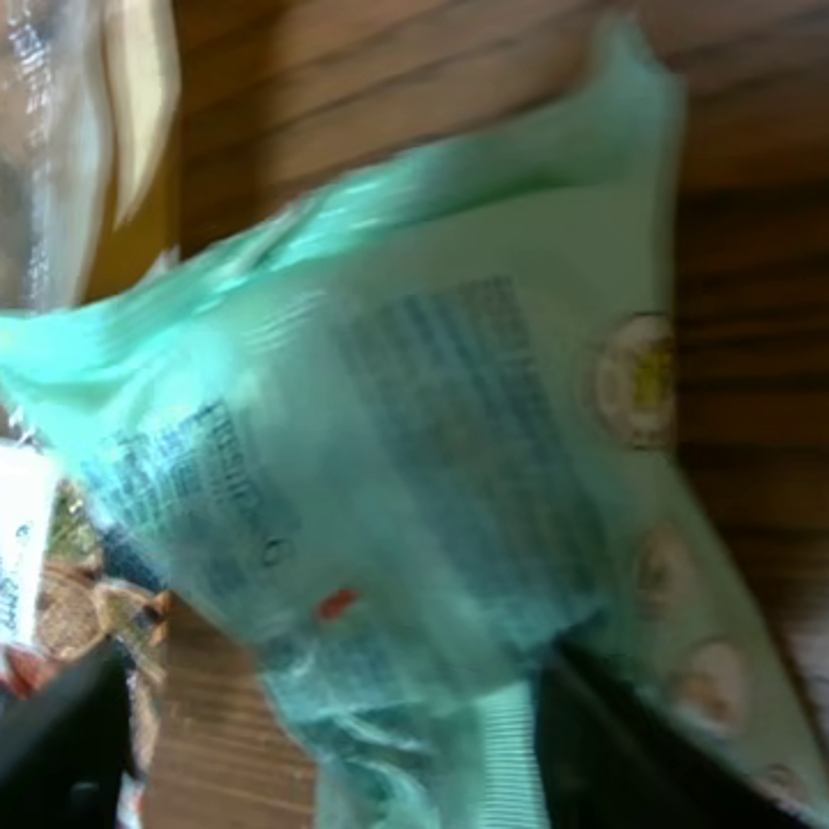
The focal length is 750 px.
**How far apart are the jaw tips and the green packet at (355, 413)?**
The fingertips are 0.041 m from the green packet at (355, 413).

